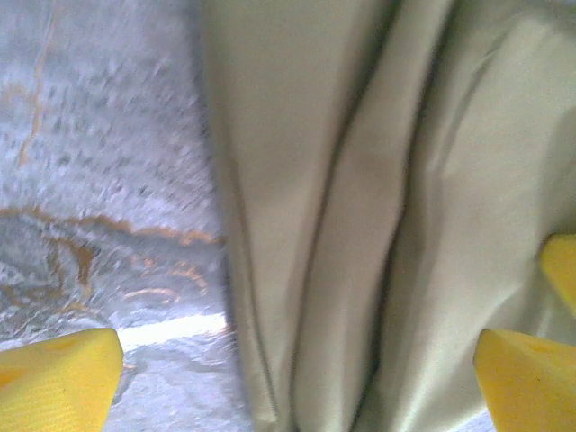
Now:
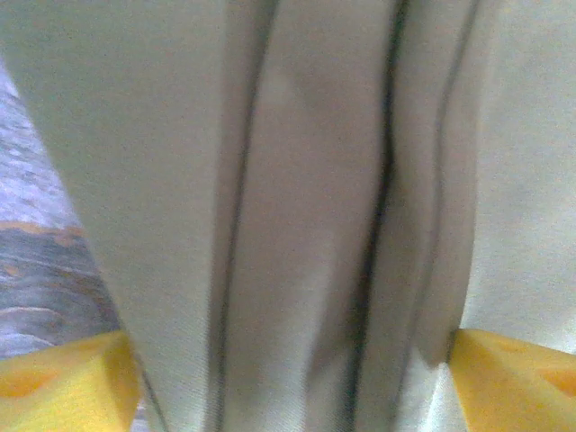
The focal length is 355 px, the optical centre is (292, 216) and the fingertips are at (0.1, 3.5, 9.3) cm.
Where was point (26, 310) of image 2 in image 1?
[152, 291]
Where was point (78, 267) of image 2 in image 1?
[192, 259]
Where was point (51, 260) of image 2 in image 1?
[175, 255]
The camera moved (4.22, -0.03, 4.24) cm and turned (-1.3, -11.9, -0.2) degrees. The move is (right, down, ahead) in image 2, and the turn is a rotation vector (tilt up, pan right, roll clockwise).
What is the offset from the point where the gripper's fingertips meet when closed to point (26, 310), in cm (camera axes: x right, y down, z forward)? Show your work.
In image 1: (152, 291)
Lens distortion: small
Without the rotation = (152, 291) rotated by (1.3, 11.9, 0.2) degrees = (232, 278)
Parallax in x = 232 - 26 = 206 px
Pixels from centre = 232 - 292 = -60 px
Depth = (focal length * move right - pixels from centre * move ahead) / parallax = (355 * 4.22 - (-60) * 4.24) / 206 = (1498.1 - (-254.4)) / 206 = 1752.5 / 206 = 8.5 cm
Right of the camera = (x - centre x) * depth / focal length = (26 - 292) * 8.5 / 355 = -6.4 cm
Down from the camera = (y - centre y) * depth / focal length = (310 - 216) * 8.5 / 355 = 2.3 cm
Offset = (right, down, depth) - fingertips = (-6.4, 2.3, 8.5) - (0.1, 3.5, 9.3) = (-6.5, -1.2, -0.8) cm
Between the fingers? no
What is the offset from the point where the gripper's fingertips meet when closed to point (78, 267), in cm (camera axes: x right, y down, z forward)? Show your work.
In image 1: (192, 259)
Lens distortion: small
Without the rotation = (192, 259) rotated by (1.3, 11.9, 0.2) degrees = (268, 249)
Parallax in x = 268 - 78 = 190 px
Pixels from centre = 268 - 292 = -24 px
Depth = (focal length * move right - pixels from centre * move ahead) / parallax = (355 * 4.22 - (-24) * 4.24) / 190 = (1498.1 - (-101.76)) / 190 = 1599.86 / 190 = 8.4 cm
Right of the camera = (x - centre x) * depth / focal length = (78 - 292) * 8.4 / 355 = -5.1 cm
Down from the camera = (y - centre y) * depth / focal length = (267 - 216) * 8.4 / 355 = 1.2 cm
Offset = (right, down, depth) - fingertips = (-5.1, 1.2, 8.4) - (0.1, 3.5, 9.3) = (-5.2, -2.3, -0.9) cm
Between the fingers? no
